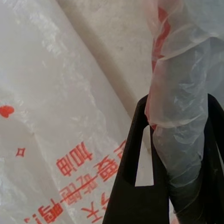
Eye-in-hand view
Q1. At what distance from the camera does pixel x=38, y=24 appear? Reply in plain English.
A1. From the viewpoint of this photo, pixel x=38, y=24 is 12.9 inches away.

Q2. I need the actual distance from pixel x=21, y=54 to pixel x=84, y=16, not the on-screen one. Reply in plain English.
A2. Pixel x=21, y=54 and pixel x=84, y=16 are 3.3 inches apart.

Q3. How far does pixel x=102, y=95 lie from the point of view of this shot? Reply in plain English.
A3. The z-distance from the camera to pixel x=102, y=95 is 12.6 inches.

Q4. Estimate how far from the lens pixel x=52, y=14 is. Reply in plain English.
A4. The camera sees pixel x=52, y=14 at a depth of 12.6 inches.

